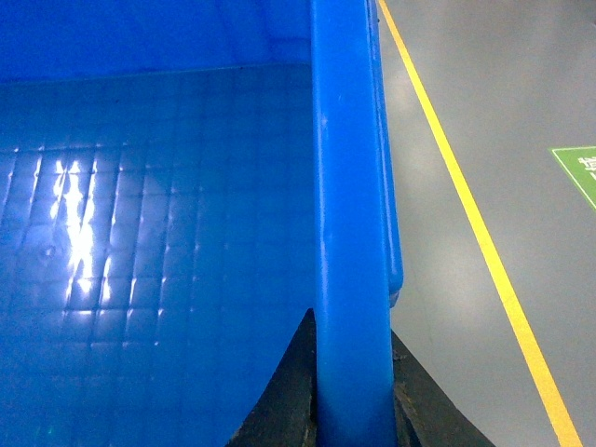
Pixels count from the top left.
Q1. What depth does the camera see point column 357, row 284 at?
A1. Around 0.078 meters.

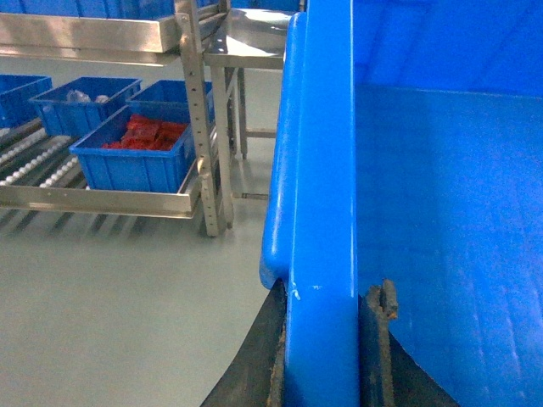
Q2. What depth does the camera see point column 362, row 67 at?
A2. Around 0.290 meters.

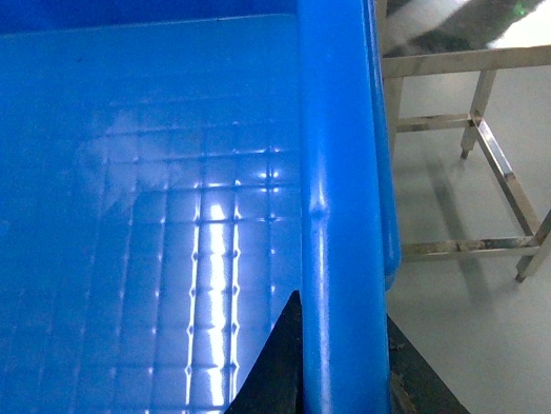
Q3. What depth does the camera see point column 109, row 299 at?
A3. Around 0.245 meters.

